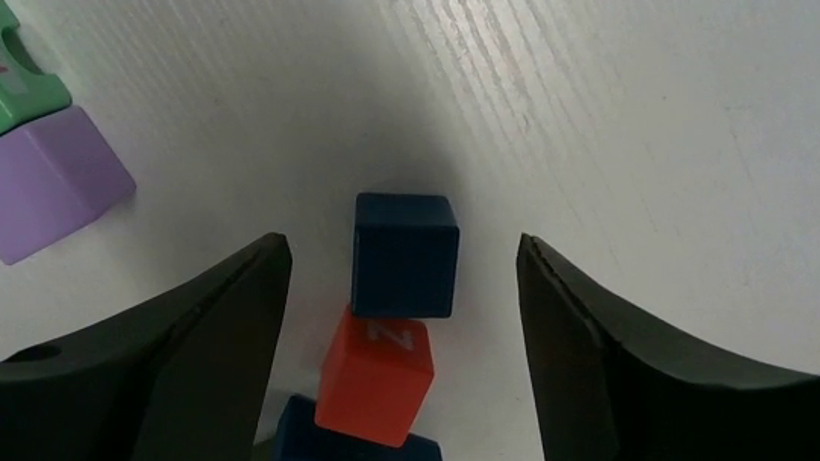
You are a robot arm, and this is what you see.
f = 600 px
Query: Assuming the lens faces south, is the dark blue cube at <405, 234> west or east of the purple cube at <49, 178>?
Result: west
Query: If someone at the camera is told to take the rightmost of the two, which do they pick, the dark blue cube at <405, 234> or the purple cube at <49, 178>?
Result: the dark blue cube
